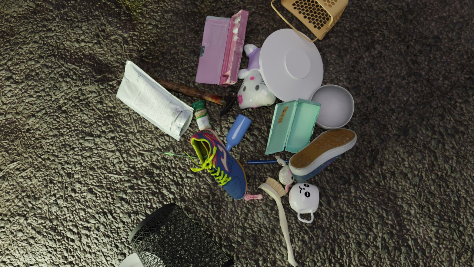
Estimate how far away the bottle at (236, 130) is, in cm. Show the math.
Endpoints: (246, 116), (227, 149)
Real size: about 11.8 cm
Size in pixels = sqrt((246 - 227)^2 + (149 - 116)^2) = 38 px
Focal length: about 340 px
Depth = focal length * real size / size in pixels = 340 * 11.8 / 38 = 105.6 cm
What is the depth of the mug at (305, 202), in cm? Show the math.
Endpoints: (304, 182), (304, 222)
Real size: about 11.5 cm
Size in pixels = 222 - 182 = 40 px
Depth = focal length * real size / size in pixels = 340 * 11.5 / 40 = 97.8 cm
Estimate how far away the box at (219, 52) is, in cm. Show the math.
Endpoints: (239, 11), (226, 86)
Real size: about 24.4 cm
Size in pixels = sqrt((239 - 226)^2 + (86 - 11)^2) = 76 px
Depth = focal length * real size / size in pixels = 340 * 24.4 / 76 = 109.2 cm
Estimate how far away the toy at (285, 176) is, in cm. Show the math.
Endpoints: (275, 155), (290, 187)
Real size: about 10.2 cm
Size in pixels = sqrt((290 - 275)^2 + (187 - 155)^2) = 35 px
Depth = focal length * real size / size in pixels = 340 * 10.2 / 35 = 99.1 cm
